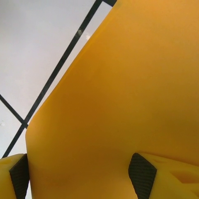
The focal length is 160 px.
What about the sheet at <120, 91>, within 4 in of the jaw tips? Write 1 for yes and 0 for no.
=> 1
